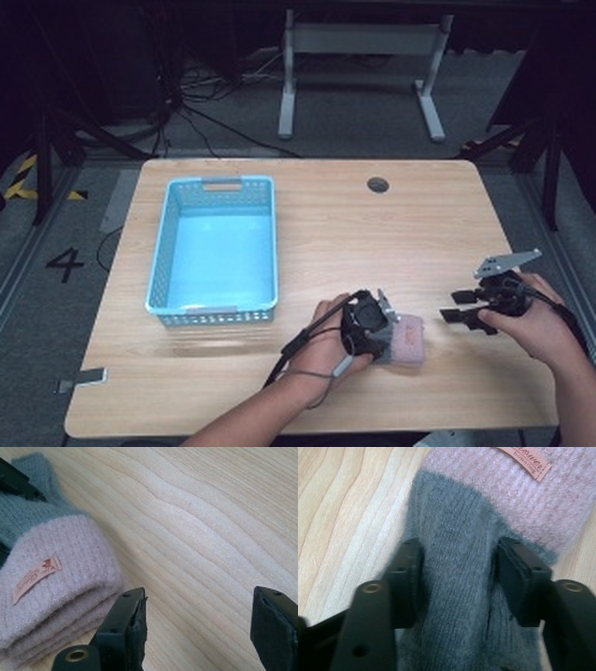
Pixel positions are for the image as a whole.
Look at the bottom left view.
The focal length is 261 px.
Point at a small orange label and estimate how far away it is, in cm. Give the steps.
Position in the image: (37, 578)
Endpoints: (12, 594), (57, 559)
Size in the image = sqrt((57 - 12)^2 + (594 - 559)^2) = 57 px
True size ≈ 2.9 cm
Distance = focal length * true size / size in the image = 261 * 2.9 / 57 = 13.3 cm
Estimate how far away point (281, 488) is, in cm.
17.5
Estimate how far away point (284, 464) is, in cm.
18.1
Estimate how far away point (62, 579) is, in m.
0.13
